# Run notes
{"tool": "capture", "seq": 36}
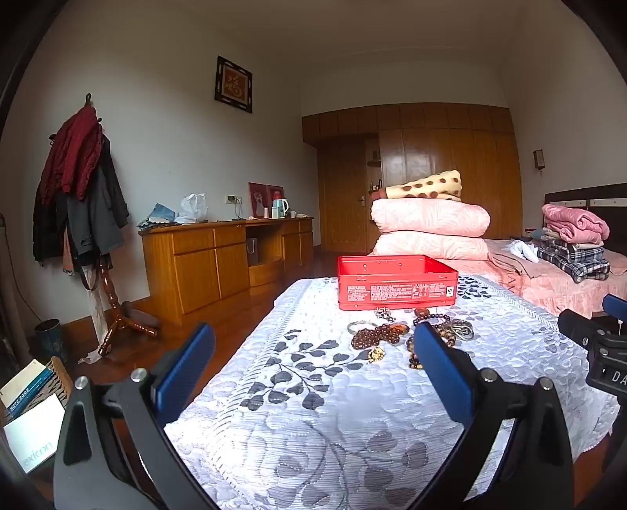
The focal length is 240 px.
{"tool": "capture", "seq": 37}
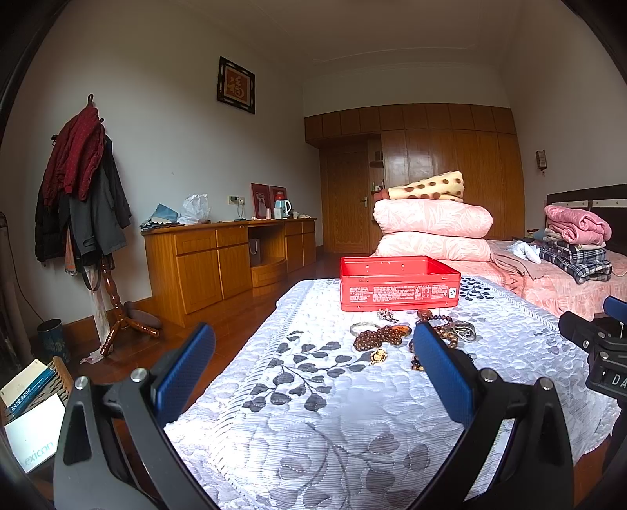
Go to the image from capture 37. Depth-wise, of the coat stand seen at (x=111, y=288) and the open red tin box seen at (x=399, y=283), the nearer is the open red tin box.
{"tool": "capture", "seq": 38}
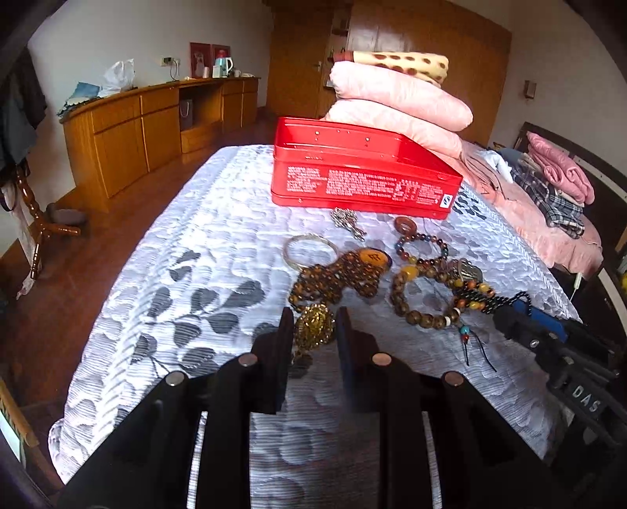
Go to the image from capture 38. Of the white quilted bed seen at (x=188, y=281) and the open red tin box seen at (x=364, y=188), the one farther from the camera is the open red tin box.
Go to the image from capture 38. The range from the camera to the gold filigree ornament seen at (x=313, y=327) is 12 cm.
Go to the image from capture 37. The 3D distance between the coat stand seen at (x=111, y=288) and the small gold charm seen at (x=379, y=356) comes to 152 cm.
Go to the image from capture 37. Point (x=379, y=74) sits 321 cm from the camera.
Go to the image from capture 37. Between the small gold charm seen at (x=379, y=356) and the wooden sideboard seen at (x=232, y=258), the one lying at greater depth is the wooden sideboard.
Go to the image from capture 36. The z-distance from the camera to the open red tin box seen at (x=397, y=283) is 43 cm.
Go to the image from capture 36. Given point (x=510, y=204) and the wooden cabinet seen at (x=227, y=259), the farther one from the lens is point (x=510, y=204).
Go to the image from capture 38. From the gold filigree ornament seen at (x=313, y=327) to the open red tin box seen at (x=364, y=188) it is 19 cm.
